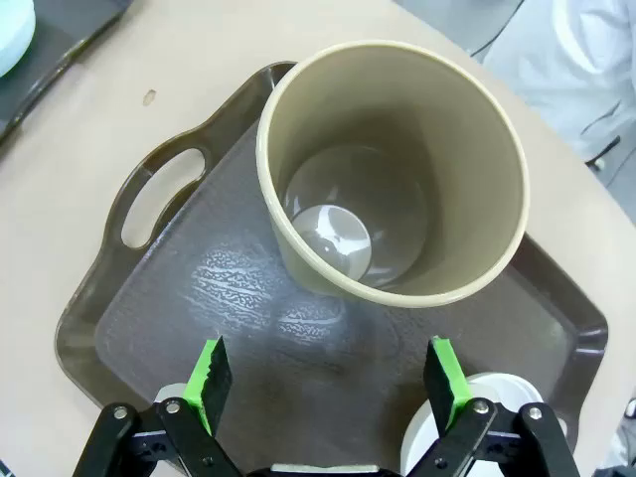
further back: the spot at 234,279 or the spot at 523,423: the spot at 234,279
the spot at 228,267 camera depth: 9.7 inches
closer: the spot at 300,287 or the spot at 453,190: the spot at 453,190
